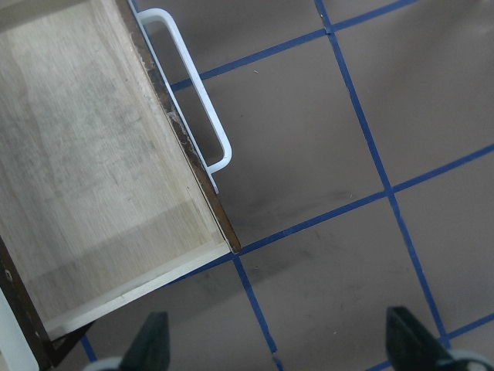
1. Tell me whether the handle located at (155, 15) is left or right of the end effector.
Left.
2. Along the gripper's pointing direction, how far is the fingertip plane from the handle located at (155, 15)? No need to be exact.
Roughly 0.20 m.
